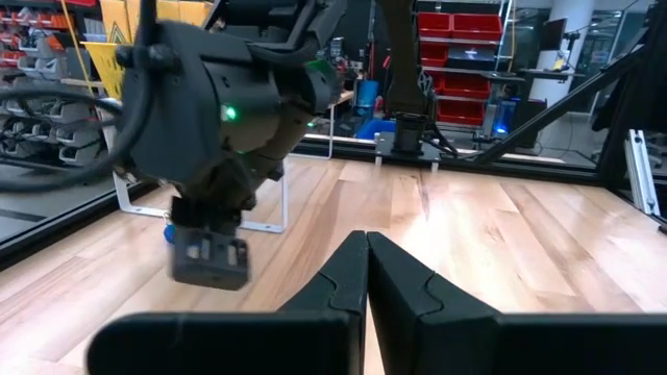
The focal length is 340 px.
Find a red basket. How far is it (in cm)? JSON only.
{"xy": [475, 26], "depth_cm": 357.9}
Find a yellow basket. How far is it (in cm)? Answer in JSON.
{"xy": [102, 50], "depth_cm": 33.3}
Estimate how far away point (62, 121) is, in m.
2.286
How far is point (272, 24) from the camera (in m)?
0.214
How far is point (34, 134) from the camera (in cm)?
239.7
